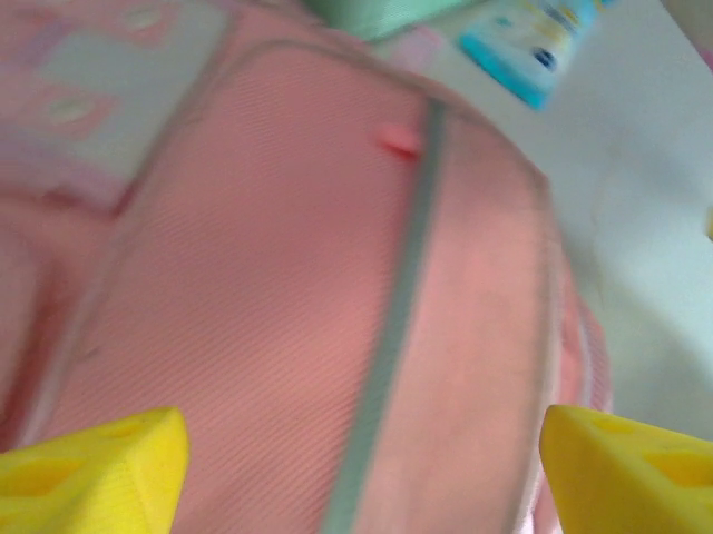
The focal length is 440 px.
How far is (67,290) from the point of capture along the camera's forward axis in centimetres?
14.3

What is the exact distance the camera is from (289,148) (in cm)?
17.3

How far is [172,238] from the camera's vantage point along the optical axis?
15.5 cm

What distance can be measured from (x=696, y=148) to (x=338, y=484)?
1.604ft

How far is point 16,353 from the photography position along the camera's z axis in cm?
13.5

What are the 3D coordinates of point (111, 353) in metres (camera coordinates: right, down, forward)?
(-0.077, 0.027, 0.137)

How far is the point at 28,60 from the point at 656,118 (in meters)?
0.499

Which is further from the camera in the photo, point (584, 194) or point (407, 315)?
point (584, 194)

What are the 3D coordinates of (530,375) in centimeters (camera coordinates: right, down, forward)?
(6.1, 3.8, 15.3)

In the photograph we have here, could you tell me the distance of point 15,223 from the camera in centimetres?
14.5

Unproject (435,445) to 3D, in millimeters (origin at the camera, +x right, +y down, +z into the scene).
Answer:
(26, 60, 146)

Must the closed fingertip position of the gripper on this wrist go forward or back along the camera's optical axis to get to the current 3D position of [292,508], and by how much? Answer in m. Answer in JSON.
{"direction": "forward", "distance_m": 0.038}

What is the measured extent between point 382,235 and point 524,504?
0.338 feet

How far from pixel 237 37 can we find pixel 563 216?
283 millimetres

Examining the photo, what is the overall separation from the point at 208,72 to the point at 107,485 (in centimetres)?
16.4

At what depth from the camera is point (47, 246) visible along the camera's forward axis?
146mm

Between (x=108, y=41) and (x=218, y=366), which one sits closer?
(x=218, y=366)

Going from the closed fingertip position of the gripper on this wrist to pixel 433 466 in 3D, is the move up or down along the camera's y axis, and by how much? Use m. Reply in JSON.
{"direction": "down", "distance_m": 0.031}

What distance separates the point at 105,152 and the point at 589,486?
0.177 meters

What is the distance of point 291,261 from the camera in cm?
15.8

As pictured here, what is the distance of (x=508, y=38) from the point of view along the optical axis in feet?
1.271

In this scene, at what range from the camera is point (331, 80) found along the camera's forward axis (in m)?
0.192

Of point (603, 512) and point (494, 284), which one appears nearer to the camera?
point (603, 512)

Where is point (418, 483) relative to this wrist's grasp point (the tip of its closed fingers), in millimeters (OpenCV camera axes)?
(18, 36, 49)

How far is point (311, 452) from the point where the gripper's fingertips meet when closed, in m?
0.053

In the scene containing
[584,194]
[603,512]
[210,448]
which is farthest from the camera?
[584,194]

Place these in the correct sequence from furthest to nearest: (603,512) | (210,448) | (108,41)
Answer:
1. (108,41)
2. (210,448)
3. (603,512)
